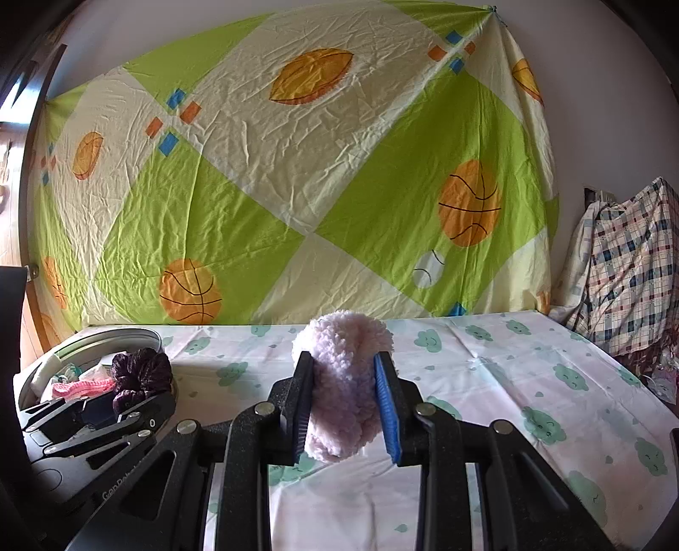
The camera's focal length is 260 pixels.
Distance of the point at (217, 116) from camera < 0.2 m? No
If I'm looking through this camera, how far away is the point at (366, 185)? Roughly 0.401 m
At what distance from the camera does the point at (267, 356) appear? Roughly 0.380 m
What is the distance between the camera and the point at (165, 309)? Roughly 0.453 m
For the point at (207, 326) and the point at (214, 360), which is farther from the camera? The point at (207, 326)
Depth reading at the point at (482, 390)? Roughly 0.262 m
